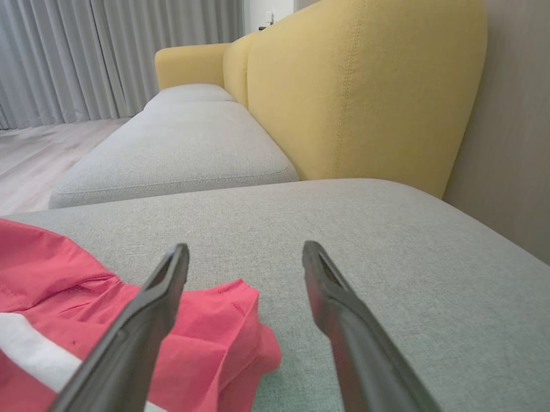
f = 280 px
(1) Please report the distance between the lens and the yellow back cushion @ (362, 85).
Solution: about 54.9 centimeters
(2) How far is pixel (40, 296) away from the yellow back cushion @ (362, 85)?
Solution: about 57.0 centimeters
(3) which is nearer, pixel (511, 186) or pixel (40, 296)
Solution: pixel (40, 296)
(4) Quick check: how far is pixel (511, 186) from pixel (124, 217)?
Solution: about 68.3 centimeters
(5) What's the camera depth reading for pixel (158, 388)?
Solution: about 13.8 centimeters
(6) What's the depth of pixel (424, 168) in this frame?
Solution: about 65.2 centimeters
